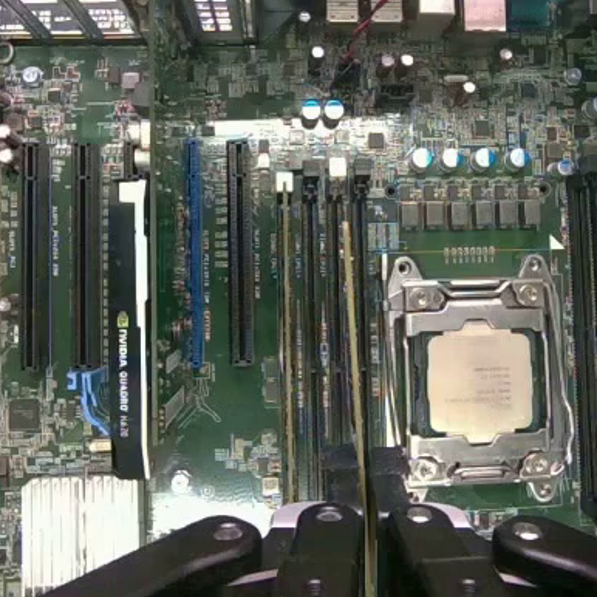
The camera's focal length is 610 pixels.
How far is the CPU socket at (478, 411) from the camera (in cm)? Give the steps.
Actual size ≈ 8.3 cm
Edge pixels: (477, 279), (479, 483)
Apparent size = √((479 − 477)² + (483 − 279)²) = 204 px
Distance from the camera = focal length × actual size / apparent size = 610 × 8.3 / 204 = 24.8 cm
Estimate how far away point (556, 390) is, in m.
0.255
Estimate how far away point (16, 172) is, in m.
0.246
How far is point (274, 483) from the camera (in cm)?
24.5
